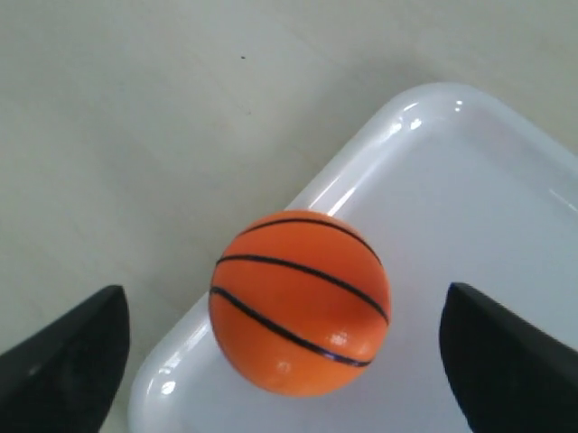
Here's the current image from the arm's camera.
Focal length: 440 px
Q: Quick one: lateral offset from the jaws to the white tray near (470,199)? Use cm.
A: 7.8 centimeters right
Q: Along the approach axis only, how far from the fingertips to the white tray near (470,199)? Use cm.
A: approximately 7.4 centimeters
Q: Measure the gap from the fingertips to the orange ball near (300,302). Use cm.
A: approximately 0.5 centimeters
